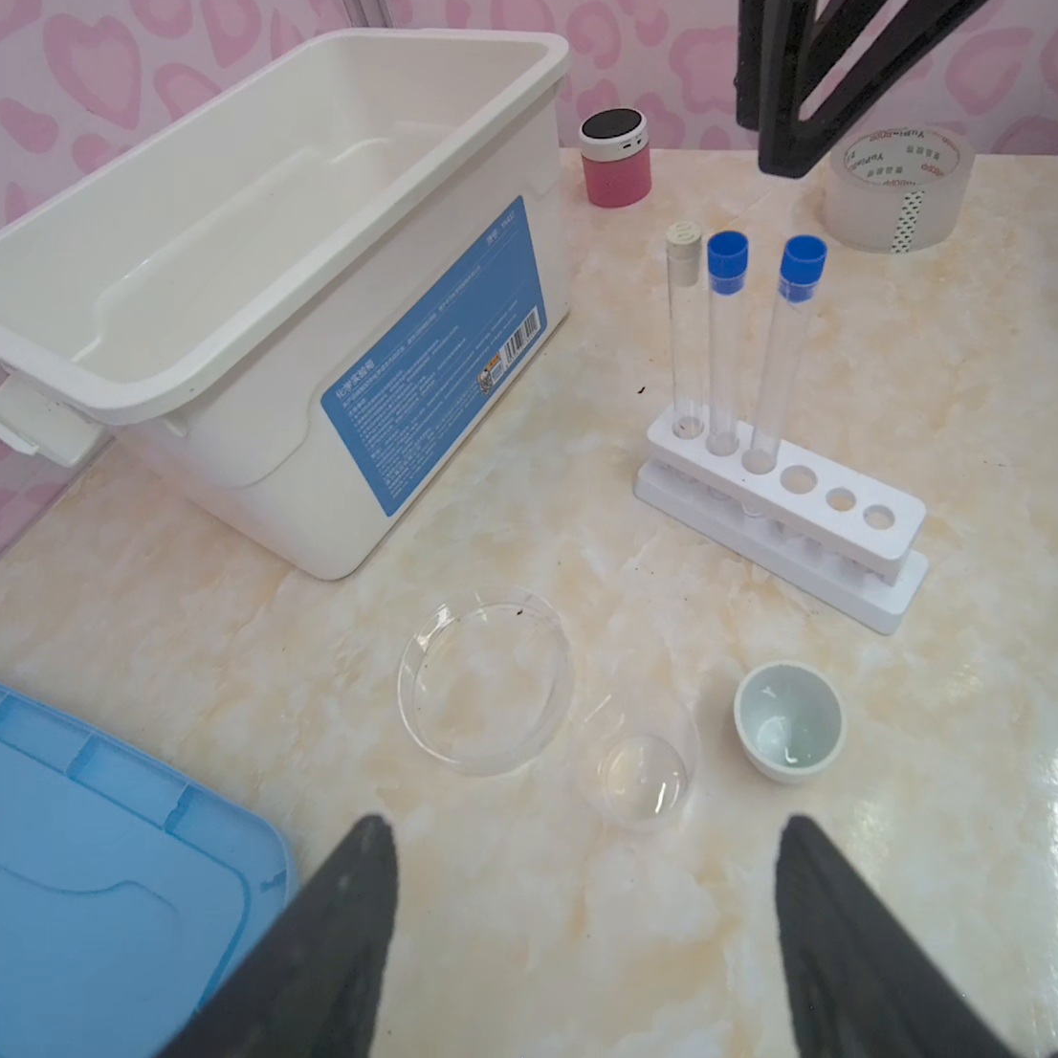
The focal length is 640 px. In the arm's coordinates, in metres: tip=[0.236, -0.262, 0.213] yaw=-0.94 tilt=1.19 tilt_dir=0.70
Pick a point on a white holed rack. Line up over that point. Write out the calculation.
White holed rack: at (828, 527)
Where the gripper would land: (665, 992)
Offset right in the picture ≈ 0.095 m
Offset up in the picture ≈ 0.156 m
Picture right, in the arm's axes = (cos(yaw), sin(yaw)) = (cos(-0.94), sin(-0.94)) = (0.590, -0.808)
Picture up, in the arm's axes = (-sin(yaw), cos(yaw)) = (0.808, 0.590)
Move = offset right · picture right + offset up · picture up = 0.095 · (0.590, -0.808) + 0.156 · (0.808, 0.590) = (0.182, 0.015) m
Target = tip + move = (0.236, -0.262) + (0.182, 0.015) = (0.418, -0.247) m
Distance to move = √(0.182² + 0.015²) = 0.183 m
Lined up already (within 0.02 m)? 0.183 ≥ 0.02, so no
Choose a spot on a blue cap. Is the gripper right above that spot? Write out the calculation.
Blue cap: at (727, 249)
Where the gripper would land: (665, 992)
Offset right in the picture ≈ 0.055 m
Offset up in the picture ≈ 0.201 m
Picture right, in the arm's axes = (cos(yaw), sin(yaw)) = (cos(-0.94), sin(-0.94)) = (0.590, -0.808)
Picture up, in the arm's axes = (-sin(yaw), cos(yaw)) = (0.808, 0.590)
Move = offset right · picture right + offset up · picture up = 0.055 · (0.590, -0.808) + 0.201 · (0.808, 0.590) = (0.195, 0.074) m
Target = tip + move = (0.236, -0.262) + (0.195, 0.074) = (0.431, -0.188) m
Distance to move = √(0.195² + 0.074²) = 0.209 m
Lined up (within 0.02 m)? 0.209 ≥ 0.02, so no
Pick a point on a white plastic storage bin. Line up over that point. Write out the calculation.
White plastic storage bin: at (280, 297)
Where the gripper would land: (665, 992)
Offset right in the picture ≈ -0.127 m
Offset up in the picture ≈ 0.209 m
Picture right, in the arm's axes = (cos(yaw), sin(yaw)) = (cos(-0.94), sin(-0.94)) = (0.590, -0.808)
Picture up, in the arm's axes = (-sin(yaw), cos(yaw)) = (0.808, 0.590)
Move = offset right · picture right + offset up · picture up = -0.127 · (0.590, -0.808) + 0.209 · (0.808, 0.590) = (0.094, 0.226) m
Target = tip + move = (0.236, -0.262) + (0.094, 0.226) = (0.330, -0.036) m
Distance to move = √(0.094² + 0.226²) = 0.245 m
Lined up already (within 0.02 m)? 0.245 ≥ 0.02, so no
